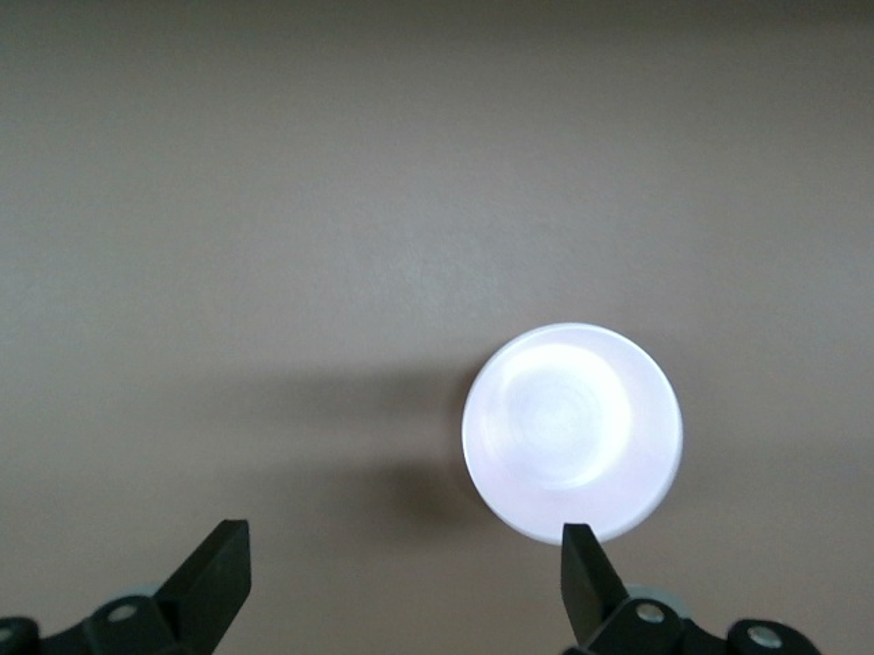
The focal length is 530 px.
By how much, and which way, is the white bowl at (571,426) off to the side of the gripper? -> 9.1 cm right
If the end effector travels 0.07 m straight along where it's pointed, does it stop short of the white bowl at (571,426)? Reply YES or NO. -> YES
